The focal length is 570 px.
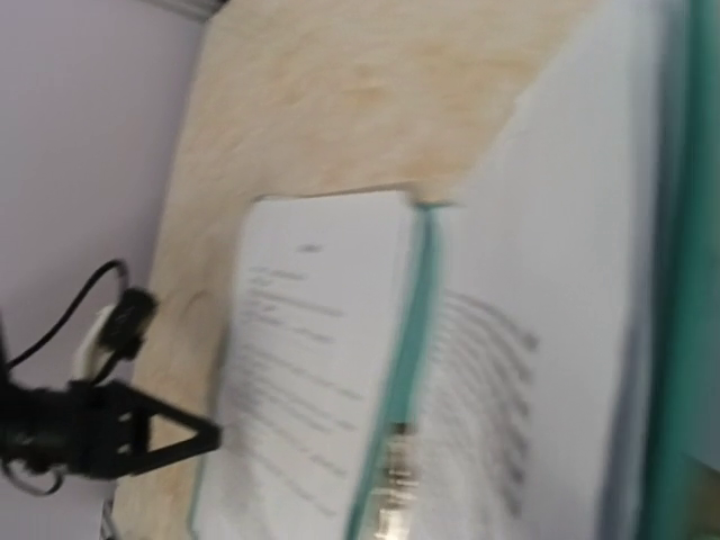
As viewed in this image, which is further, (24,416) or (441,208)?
(24,416)

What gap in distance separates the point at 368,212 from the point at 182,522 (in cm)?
35.0

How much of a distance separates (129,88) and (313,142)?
1.544 ft

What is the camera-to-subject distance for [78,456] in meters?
0.34

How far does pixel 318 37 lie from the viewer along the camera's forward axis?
44.1 centimetres

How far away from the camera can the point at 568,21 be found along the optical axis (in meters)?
0.23

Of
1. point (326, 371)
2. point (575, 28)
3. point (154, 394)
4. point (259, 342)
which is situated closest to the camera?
point (575, 28)

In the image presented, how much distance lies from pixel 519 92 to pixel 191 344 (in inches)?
16.05

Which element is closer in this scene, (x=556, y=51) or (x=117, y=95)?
(x=556, y=51)

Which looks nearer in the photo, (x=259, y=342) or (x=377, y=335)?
(x=377, y=335)

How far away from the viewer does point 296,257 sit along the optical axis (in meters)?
0.40

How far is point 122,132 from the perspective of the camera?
74.9 centimetres

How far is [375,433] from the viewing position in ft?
0.96

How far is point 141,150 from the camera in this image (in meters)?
0.77

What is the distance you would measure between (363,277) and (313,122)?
150mm

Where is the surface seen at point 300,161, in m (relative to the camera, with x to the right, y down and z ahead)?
(-0.040, -0.082, 0.424)

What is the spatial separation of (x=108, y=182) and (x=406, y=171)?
56.8cm

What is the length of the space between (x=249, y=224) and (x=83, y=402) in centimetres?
20.0

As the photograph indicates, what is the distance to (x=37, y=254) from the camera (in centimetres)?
69.3

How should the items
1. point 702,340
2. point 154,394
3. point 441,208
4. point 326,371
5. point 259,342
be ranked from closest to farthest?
point 702,340 → point 441,208 → point 326,371 → point 259,342 → point 154,394

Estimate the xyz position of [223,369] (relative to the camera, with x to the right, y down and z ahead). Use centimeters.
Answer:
(-11.0, 8.3, 47.0)

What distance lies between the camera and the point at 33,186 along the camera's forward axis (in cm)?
68.7

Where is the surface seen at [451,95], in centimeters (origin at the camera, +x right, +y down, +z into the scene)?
(5.1, -9.2, 29.2)
